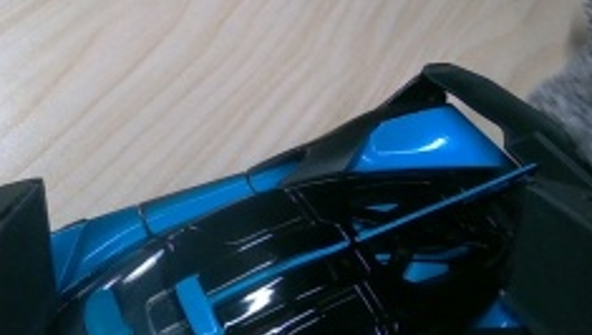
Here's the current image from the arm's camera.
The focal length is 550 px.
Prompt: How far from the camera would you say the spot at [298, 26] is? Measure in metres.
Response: 0.196 m

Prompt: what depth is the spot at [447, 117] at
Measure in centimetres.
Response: 12.7 cm

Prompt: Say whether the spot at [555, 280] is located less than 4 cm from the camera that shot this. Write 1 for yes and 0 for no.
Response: 0

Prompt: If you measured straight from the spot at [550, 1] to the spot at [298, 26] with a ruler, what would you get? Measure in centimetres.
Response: 10.4 cm

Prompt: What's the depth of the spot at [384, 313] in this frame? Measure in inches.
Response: 3.6 in

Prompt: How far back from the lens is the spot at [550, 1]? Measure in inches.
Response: 9.0 in

